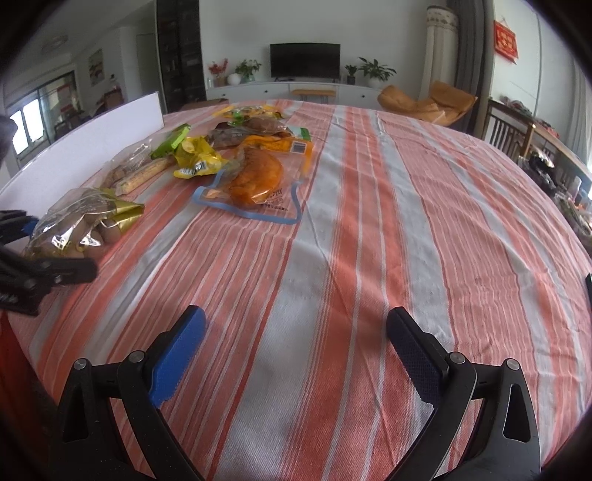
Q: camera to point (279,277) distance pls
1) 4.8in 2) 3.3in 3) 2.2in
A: 1
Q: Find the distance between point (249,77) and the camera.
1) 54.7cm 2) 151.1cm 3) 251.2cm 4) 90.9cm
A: 3
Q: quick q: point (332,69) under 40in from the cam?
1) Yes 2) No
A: 2
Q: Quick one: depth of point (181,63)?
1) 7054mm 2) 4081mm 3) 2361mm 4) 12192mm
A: 3
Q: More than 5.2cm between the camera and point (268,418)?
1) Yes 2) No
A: 1
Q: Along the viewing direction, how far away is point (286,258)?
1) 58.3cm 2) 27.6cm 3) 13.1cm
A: 3
